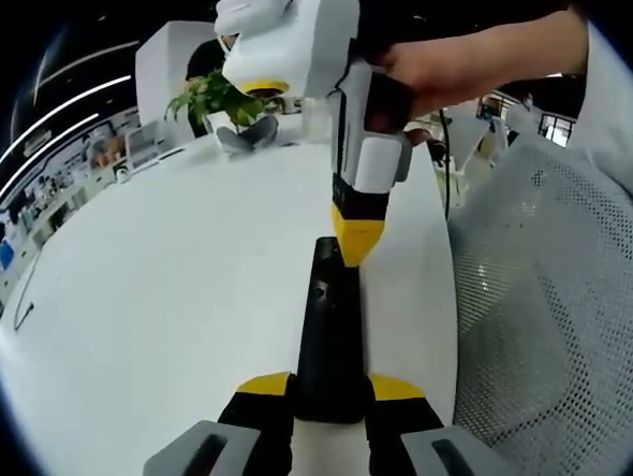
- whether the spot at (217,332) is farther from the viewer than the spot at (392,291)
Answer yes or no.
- No.
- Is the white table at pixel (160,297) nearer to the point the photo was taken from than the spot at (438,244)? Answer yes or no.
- Yes.
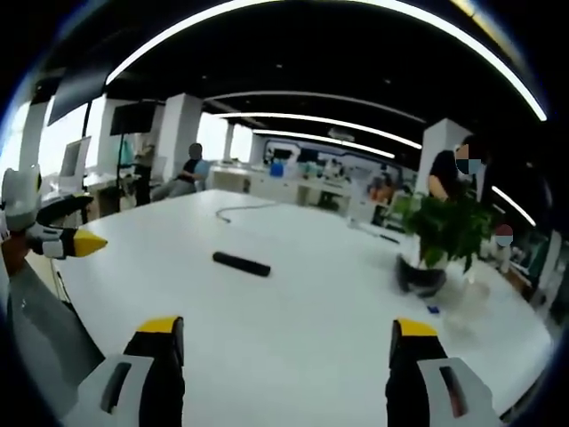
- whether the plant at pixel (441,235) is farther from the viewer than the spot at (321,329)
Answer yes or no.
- Yes.
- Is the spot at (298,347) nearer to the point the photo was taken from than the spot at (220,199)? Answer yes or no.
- Yes.
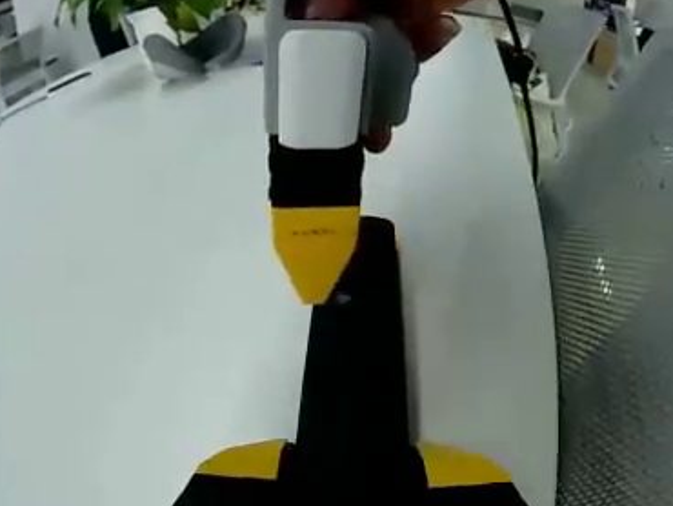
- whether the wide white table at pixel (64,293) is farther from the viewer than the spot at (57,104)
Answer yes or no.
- No.
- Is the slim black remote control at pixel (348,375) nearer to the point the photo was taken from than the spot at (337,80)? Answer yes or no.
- No.
